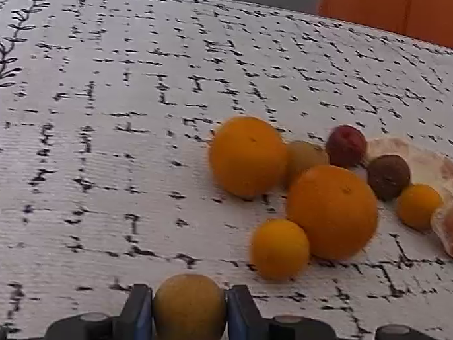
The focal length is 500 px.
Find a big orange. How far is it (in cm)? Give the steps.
Position in the image: (331, 202)
Edges: (307, 170), (360, 249)
Apparent size = √((360 - 307)² + (249 - 170)²) = 95 px
Real size ≈ 4.2 cm
Depth = focal length · real size / apparent size = 500 · 4.2 / 95 = 22.1 cm
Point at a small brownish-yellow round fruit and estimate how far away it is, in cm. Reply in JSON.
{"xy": [188, 301], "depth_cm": 13.9}
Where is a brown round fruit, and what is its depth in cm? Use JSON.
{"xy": [386, 172], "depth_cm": 25.9}
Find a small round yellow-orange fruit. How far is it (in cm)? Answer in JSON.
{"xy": [415, 206], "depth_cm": 24.3}
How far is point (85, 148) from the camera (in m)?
0.247
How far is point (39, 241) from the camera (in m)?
0.192
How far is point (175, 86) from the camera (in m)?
0.318
